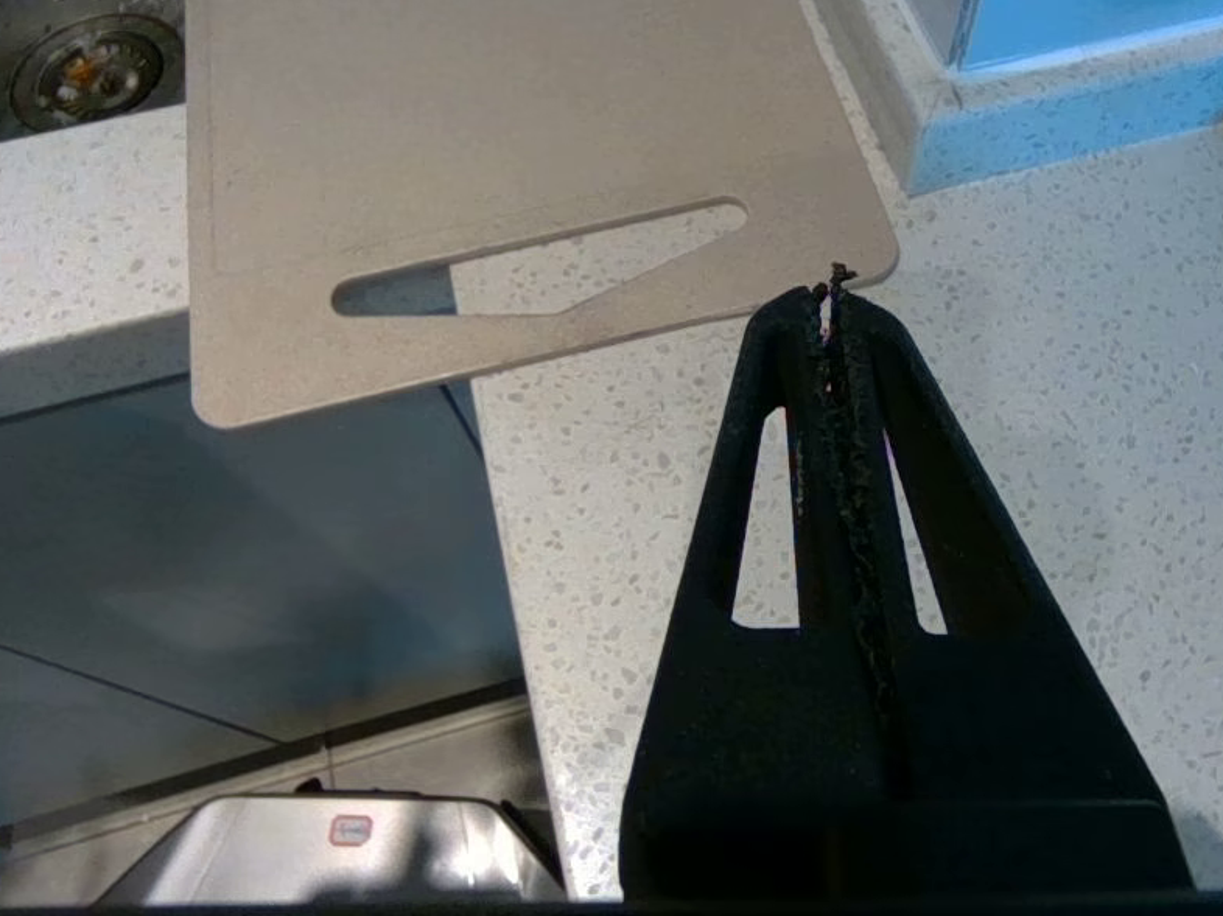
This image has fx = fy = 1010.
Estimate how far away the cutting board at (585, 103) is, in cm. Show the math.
Physical size ≈ 25.3 cm
Endpoints: (188, 112), (835, 98)
Apparent size = √((835 − 188)² + (112 − 98)²) = 647 px
Distance from the camera = focal length × physical size / apparent size = 1010 × 25.3 / 647 = 39.5 cm
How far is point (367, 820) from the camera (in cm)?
83.2
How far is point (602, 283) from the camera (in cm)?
36.0
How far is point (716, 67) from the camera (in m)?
0.399
